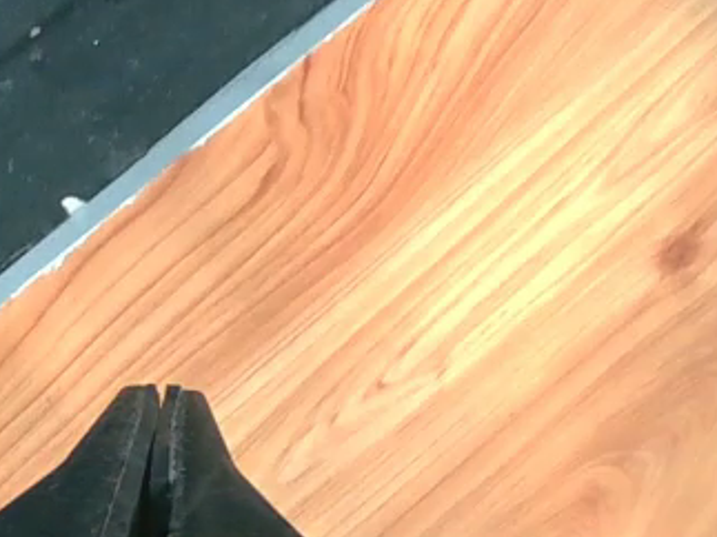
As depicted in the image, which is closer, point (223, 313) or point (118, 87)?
point (118, 87)

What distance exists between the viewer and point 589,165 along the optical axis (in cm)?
26.6

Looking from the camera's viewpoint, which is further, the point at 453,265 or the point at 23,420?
the point at 453,265

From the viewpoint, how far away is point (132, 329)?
0.208 meters

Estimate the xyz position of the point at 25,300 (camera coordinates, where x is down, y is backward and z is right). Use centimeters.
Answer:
(0.7, -19.4, -7.1)

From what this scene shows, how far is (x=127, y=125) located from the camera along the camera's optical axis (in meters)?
0.199

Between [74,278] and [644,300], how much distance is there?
0.166 m

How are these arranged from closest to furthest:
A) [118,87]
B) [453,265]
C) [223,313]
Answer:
[118,87] < [223,313] < [453,265]

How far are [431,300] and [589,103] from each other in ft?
0.216

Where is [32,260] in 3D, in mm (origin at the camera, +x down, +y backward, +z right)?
(-2, -194, -69)

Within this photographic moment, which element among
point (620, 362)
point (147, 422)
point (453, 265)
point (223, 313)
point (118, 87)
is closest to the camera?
point (147, 422)

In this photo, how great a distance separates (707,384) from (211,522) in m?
0.249

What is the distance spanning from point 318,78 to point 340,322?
5.9 cm

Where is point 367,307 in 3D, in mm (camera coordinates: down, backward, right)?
(10, -239, 1)

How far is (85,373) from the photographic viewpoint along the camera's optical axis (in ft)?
0.672

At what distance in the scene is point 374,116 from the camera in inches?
9.01

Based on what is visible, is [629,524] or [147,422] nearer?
[147,422]

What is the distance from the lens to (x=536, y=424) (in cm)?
27.7

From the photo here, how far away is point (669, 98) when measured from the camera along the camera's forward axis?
275 mm

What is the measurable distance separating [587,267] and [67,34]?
15.4cm

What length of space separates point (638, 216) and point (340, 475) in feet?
0.359

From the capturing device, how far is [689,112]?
0.917 feet

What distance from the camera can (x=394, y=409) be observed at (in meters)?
0.251
